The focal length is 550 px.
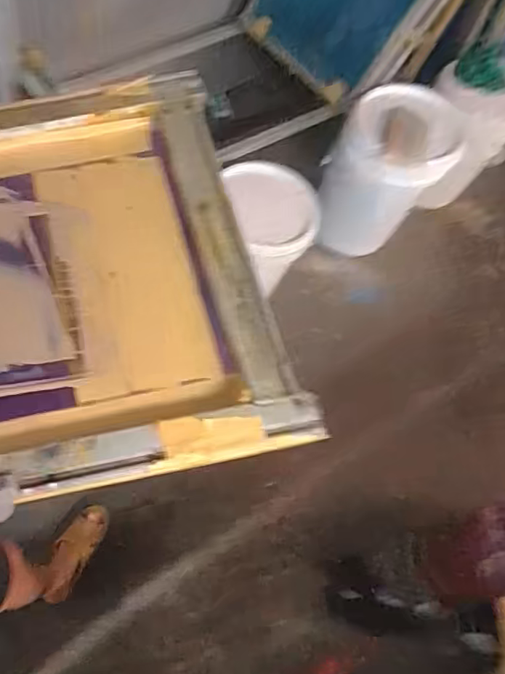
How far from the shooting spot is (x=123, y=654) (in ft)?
4.15

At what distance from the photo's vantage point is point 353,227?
6.349 feet

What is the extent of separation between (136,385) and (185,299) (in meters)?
0.10

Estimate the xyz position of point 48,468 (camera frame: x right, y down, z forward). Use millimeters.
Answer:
(-169, 110, 413)

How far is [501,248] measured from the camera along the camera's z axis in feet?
7.37

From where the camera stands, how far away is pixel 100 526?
1.26 metres

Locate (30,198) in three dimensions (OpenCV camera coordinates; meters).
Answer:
(-0.238, -0.138, 0.564)

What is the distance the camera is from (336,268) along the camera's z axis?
2008mm

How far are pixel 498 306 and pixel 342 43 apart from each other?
988 millimetres

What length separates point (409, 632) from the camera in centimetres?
141.9

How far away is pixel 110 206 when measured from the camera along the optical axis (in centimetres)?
58.7

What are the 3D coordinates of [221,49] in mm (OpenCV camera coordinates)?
(-165, -924, 2081)

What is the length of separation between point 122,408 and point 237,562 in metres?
1.12

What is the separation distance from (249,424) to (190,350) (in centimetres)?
9.8

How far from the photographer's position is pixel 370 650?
1368 mm

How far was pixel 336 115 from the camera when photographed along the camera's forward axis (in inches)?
77.97

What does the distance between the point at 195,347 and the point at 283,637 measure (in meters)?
1.13
